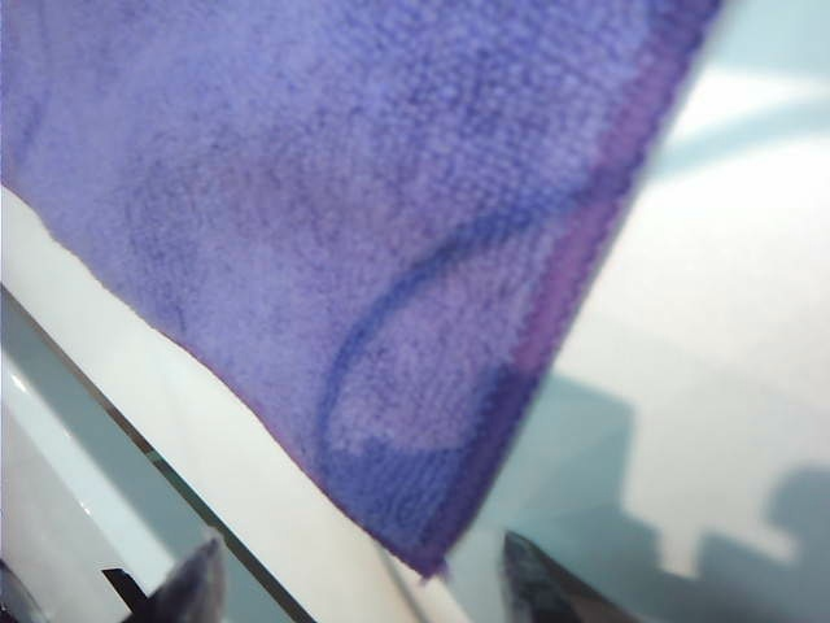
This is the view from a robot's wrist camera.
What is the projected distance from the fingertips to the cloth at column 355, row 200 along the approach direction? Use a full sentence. For the fingertips to be even with the cloth at column 355, row 200, the arm must advance 2.7 cm.
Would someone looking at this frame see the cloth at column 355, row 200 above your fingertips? Yes.
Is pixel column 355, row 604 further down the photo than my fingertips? Yes.
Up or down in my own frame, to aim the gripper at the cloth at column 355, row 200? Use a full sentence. To aim directly at the cloth at column 355, row 200, the end effector must shift, in its own frame, up.
